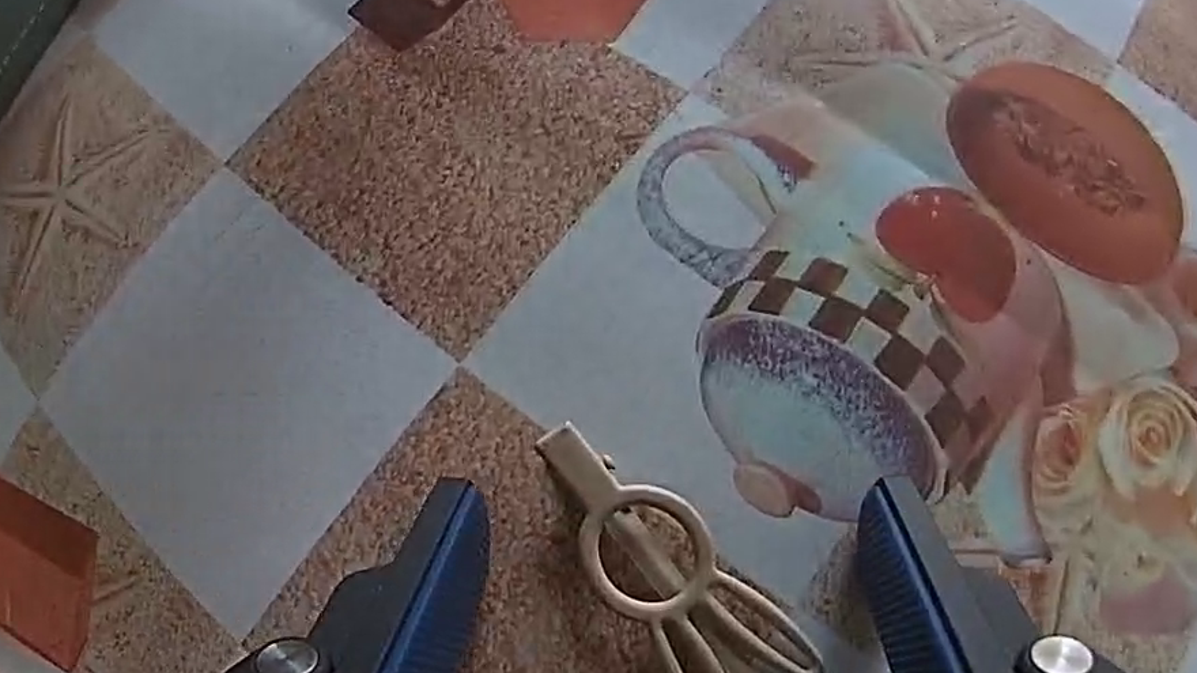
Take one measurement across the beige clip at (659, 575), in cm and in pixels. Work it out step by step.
Real size ≈ 1.8 cm
Edges: (616, 611), (711, 534)
Size in the image = √((711 − 616)² + (611 − 534)²) = 122 px
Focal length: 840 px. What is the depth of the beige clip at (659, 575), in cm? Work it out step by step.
Depth = focal length × real size / size in the image = 840 × 1.8 / 122 = 12.4 cm
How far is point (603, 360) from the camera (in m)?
0.135
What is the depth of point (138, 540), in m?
0.123
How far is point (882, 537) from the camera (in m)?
0.108
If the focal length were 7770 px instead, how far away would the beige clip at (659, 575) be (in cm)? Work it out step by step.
Depth = focal length × real size / size in the image = 7770 × 1.8 / 122 = 114.6 cm
